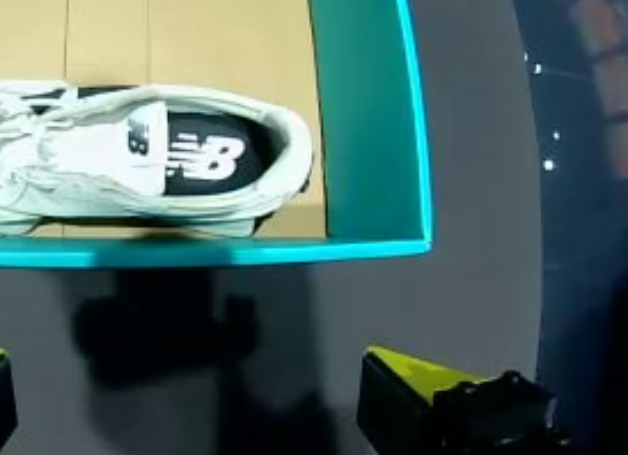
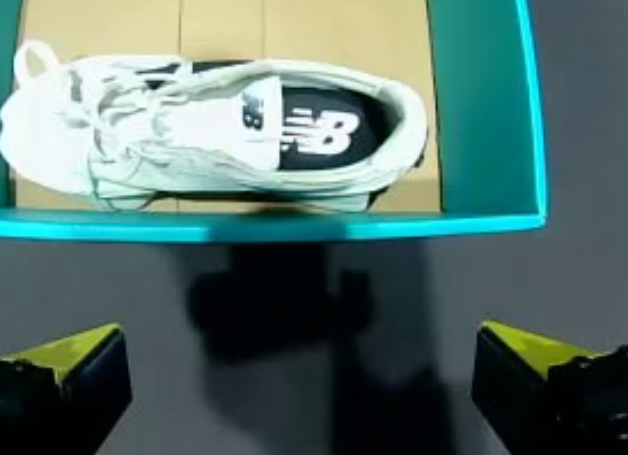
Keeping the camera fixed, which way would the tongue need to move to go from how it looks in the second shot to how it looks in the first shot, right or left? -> left
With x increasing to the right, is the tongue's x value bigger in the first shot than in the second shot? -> no
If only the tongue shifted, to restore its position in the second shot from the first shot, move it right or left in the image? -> right
